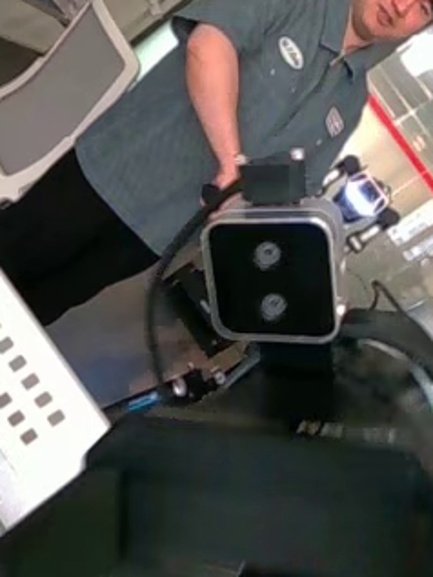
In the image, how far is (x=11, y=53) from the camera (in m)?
4.088

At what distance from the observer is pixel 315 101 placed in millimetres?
1337

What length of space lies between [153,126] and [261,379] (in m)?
1.119

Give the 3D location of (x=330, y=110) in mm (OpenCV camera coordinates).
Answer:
(218, -344, 1361)

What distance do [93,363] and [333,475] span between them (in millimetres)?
3011

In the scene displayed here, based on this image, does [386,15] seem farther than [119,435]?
Yes

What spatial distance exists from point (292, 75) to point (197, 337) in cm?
341.8

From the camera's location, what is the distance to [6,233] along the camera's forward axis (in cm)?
148.5

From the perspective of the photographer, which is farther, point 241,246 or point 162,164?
point 162,164

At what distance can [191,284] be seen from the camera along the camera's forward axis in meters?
4.810

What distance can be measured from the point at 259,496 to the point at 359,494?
29mm

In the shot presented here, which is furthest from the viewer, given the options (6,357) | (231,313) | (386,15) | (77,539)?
(386,15)

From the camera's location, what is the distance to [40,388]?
2.660ft

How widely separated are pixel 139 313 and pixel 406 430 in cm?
378.3

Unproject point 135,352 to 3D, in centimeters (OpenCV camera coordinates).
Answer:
(-41.2, 31.5, 364.7)

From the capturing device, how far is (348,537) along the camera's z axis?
0.710ft

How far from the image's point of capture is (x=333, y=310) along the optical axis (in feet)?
0.781

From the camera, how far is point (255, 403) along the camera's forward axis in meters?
0.251

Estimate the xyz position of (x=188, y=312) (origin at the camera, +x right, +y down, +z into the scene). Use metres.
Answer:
(-0.188, 0.146, 4.698)

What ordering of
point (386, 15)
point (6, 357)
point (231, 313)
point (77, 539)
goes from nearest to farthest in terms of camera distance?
1. point (77, 539)
2. point (231, 313)
3. point (6, 357)
4. point (386, 15)

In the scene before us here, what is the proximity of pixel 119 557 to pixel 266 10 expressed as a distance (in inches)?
45.49

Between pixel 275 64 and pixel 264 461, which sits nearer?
pixel 264 461

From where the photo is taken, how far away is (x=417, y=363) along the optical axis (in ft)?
1.045
